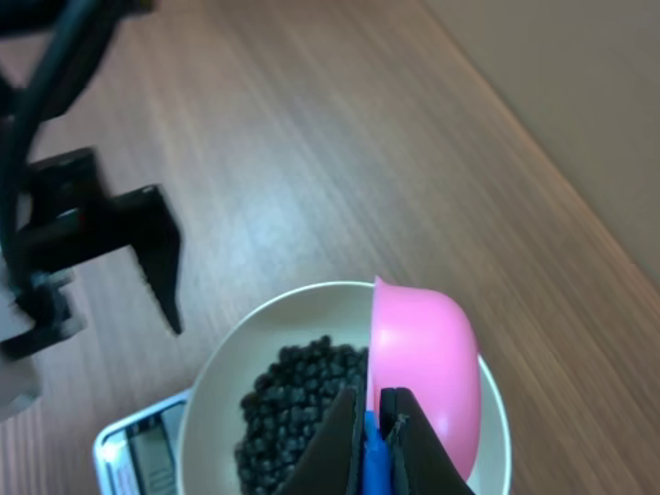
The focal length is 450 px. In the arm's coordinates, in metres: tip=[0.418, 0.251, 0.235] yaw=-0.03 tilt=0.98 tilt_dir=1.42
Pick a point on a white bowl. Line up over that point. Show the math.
White bowl: pixel (319, 310)
Where the gripper would land: (312, 480)
Offset right in the image ≈ -0.008 m
Offset up in the image ≈ 0.090 m
Image right, in the arm's axes = (cos(yaw), sin(yaw)) = (cos(-0.03), sin(-0.03)) = (1.000, -0.030)
Image up, in the arm's axes = (-sin(yaw), cos(yaw)) = (0.030, 1.000)
Move = offset right · image right + offset up · image up = -0.008 · (1.000, -0.030) + 0.090 · (0.030, 1.000) = (-0.005, 0.090) m
New position = tip + move = (0.418, 0.251) + (-0.005, 0.090) = (0.413, 0.341) m
Length of the move = √((-0.005)² + 0.090²) = 0.090 m
Lined up before moving (within 0.02 m)? 0.090 ≥ 0.02, so no
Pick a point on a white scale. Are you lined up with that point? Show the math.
White scale: pixel (136, 444)
Where the gripper would land: (312, 480)
Offset right in the image ≈ -0.114 m
Offset up in the image ≈ 0.017 m
Image right, in the arm's axes = (cos(yaw), sin(yaw)) = (cos(-0.03), sin(-0.03)) = (1.000, -0.030)
Image up, in the arm's axes = (-sin(yaw), cos(yaw)) = (0.030, 1.000)
Move = offset right · image right + offset up · image up = -0.114 · (1.000, -0.030) + 0.017 · (0.030, 1.000) = (-0.113, 0.020) m
New position = tip + move = (0.418, 0.251) + (-0.113, 0.020) = (0.305, 0.271) m
Length of the move = √((-0.113)² + 0.020²) = 0.115 m
Lined up (within 0.02 m)? 0.115 ≥ 0.02, so no
